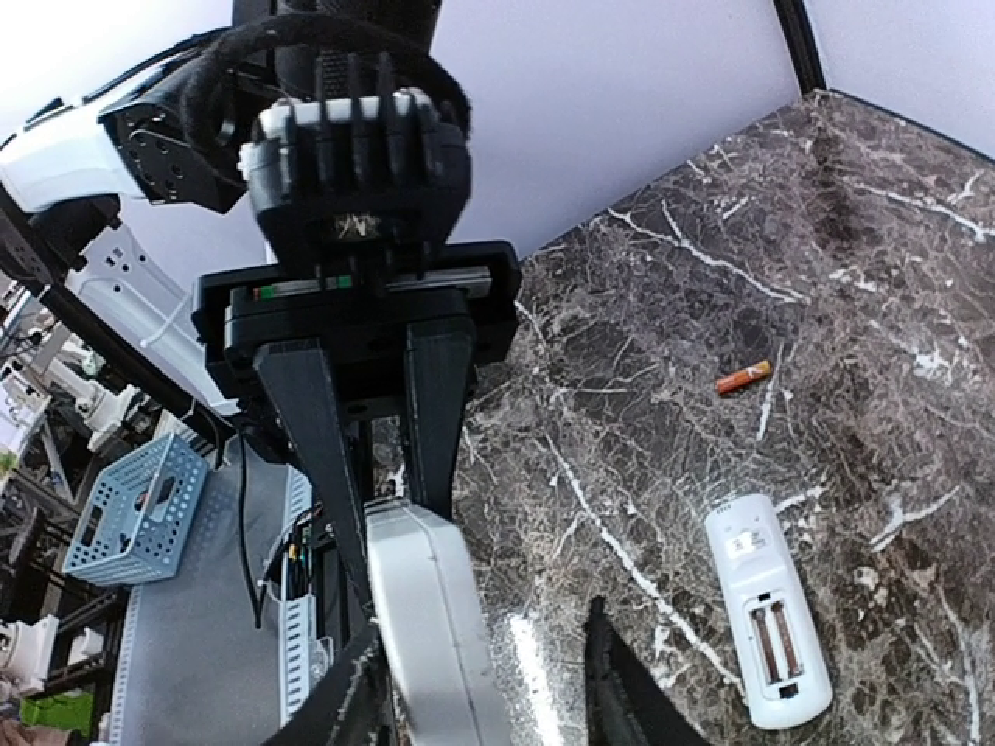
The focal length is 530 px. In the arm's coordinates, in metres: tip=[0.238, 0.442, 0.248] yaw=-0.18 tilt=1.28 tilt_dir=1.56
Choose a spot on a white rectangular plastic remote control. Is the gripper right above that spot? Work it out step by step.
White rectangular plastic remote control: at (782, 664)
Going straight down, the gripper lands at: (484, 644)
Offset right in the image: about 0.058 m
Offset up in the image: about 0.020 m (measured parallel to the ground, though from here the point appears below the landing spot)
Image right, in the arm's axes = (cos(yaw), sin(yaw)) = (cos(-0.18), sin(-0.18)) = (0.984, -0.179)
Image up, in the arm's axes = (-sin(yaw), cos(yaw)) = (0.179, 0.984)
Move = offset right * image right + offset up * image up = 0.058 * (0.984, -0.179) + 0.020 * (0.179, 0.984) = (0.061, 0.009) m
New position = tip + move = (0.238, 0.442) + (0.061, 0.009) = (0.299, 0.451) m
Length of the move = sqrt(0.061^2 + 0.009^2) = 0.062 m
Lined up (within 0.02 m)? 0.062 >= 0.02, so no
